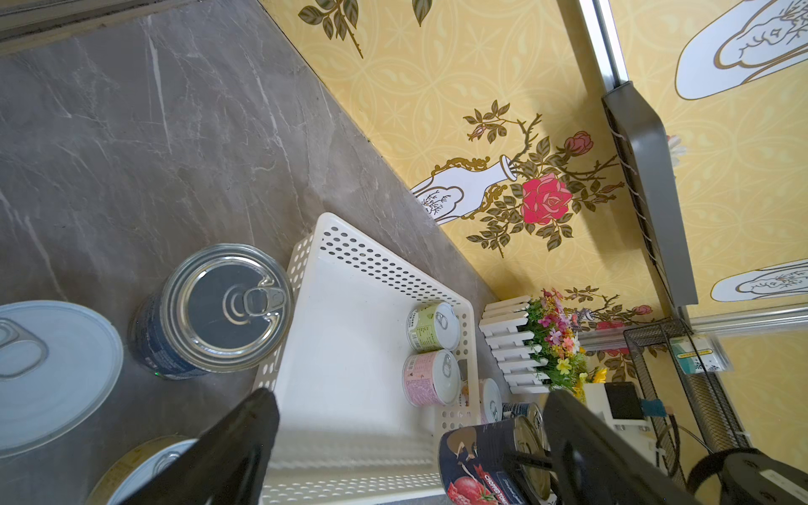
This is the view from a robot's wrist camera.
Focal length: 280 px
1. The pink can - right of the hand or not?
yes
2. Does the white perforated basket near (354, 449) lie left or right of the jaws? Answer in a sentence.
Relative to the end effector, the white perforated basket falls on the left.
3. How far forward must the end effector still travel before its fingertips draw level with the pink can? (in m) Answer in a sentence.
The gripper's remaining advance to be level with the pink can is 0.239 m.
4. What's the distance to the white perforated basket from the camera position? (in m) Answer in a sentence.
The z-distance from the camera to the white perforated basket is 0.353 m.
